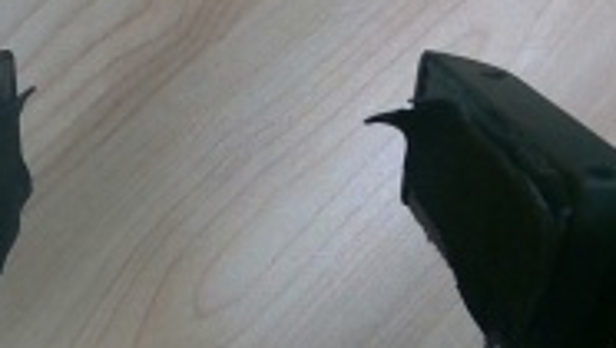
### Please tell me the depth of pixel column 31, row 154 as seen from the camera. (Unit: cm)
approximately 16.7 centimeters

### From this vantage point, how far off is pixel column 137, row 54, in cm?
approximately 17.4 centimeters

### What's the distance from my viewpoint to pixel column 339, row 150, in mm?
approximately 188 millimeters

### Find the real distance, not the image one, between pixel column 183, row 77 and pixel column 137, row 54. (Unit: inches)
approximately 0.5 inches

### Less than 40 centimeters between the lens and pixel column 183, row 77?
yes

